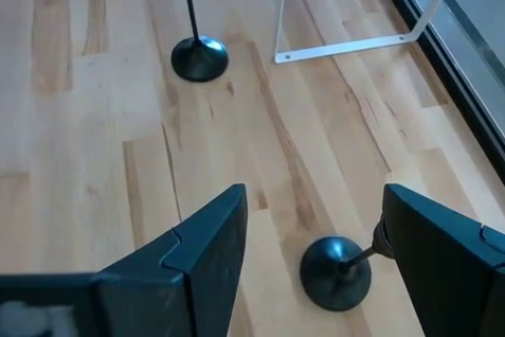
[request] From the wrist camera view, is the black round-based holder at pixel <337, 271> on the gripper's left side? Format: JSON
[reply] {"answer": false}
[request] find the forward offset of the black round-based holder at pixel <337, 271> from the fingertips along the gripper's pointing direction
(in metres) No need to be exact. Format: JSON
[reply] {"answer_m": 0.16}
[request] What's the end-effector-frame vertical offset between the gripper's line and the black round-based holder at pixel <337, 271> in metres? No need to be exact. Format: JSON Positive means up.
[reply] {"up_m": -0.16}
